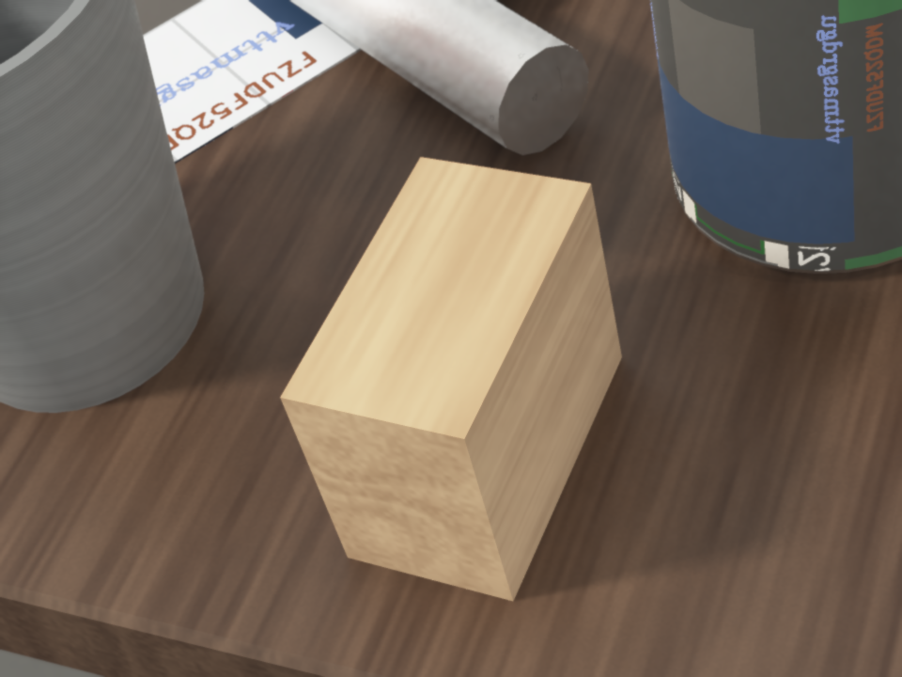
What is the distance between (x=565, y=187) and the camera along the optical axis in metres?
0.307

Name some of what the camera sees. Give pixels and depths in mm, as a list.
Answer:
- block [459,374]: 283 mm

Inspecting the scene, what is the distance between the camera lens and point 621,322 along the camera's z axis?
0.349 m

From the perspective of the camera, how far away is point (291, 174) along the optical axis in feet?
1.309

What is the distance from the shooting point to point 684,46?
31.7 centimetres

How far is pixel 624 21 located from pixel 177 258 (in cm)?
13.0

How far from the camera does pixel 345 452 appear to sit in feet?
0.960

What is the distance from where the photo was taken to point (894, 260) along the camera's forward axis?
0.340 m

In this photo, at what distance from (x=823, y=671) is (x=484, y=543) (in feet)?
0.204

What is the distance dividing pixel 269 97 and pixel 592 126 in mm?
83

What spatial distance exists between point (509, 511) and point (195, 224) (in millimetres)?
131

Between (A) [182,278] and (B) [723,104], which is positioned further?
(A) [182,278]

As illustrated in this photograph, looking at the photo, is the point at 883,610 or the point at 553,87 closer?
the point at 883,610

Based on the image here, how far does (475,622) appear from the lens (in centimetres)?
30.8

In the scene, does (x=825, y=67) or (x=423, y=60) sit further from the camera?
(x=423, y=60)

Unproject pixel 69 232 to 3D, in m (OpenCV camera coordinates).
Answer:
(-0.072, -0.020, 0.322)

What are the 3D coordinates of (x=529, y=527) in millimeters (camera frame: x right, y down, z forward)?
(14, 35, 311)

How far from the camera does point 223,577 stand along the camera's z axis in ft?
1.069
